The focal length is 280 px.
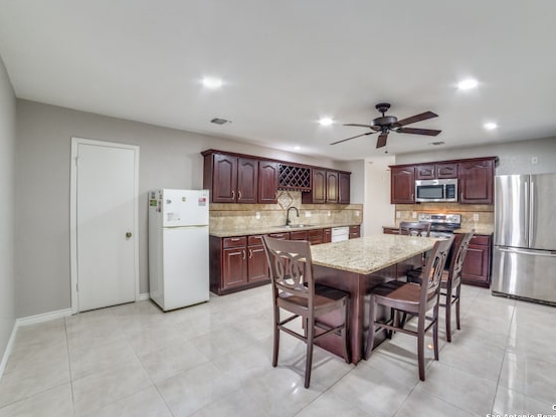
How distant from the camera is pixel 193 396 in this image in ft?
6.44

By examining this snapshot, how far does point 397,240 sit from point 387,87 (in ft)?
5.75

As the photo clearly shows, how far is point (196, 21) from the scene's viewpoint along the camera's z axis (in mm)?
1736

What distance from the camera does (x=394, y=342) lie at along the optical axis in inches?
102

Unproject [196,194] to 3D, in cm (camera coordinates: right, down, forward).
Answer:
(-106, -19, 372)

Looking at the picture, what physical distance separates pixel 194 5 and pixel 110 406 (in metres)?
2.55

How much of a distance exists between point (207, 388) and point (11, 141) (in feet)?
9.65

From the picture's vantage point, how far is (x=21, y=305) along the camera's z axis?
3.16 metres

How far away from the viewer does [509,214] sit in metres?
3.78

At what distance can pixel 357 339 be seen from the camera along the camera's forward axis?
223 centimetres

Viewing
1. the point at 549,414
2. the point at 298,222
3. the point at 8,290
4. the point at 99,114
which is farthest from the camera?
the point at 298,222

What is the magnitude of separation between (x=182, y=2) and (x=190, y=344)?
8.83 feet

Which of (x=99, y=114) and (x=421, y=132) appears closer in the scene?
(x=421, y=132)

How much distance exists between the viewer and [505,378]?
6.62ft

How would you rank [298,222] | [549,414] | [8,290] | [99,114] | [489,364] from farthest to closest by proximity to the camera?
[298,222] > [99,114] > [8,290] > [489,364] > [549,414]

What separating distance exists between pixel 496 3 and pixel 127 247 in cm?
428

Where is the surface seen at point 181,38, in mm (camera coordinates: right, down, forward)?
(-646, -1149, 1917)

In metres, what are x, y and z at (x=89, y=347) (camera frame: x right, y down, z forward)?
(-1.73, 1.28, 2.69)

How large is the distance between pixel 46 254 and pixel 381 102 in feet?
13.4

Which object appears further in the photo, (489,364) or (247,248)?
(247,248)

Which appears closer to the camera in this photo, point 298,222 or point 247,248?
point 247,248

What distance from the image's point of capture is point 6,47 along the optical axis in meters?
2.13

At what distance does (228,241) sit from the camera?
4042 millimetres
